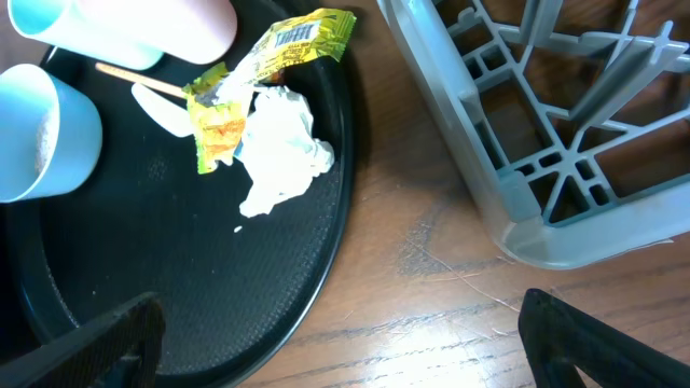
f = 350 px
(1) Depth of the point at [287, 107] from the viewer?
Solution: Approx. 21.6 cm.
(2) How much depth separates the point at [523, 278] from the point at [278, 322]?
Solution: Approx. 3.9 cm.
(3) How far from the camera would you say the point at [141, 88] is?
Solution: Approx. 29.8 cm.
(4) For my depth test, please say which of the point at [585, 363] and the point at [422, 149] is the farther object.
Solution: The point at [422, 149].
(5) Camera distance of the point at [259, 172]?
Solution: Approx. 22.4 cm.
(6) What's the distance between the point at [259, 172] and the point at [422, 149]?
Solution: Approx. 10.3 cm.
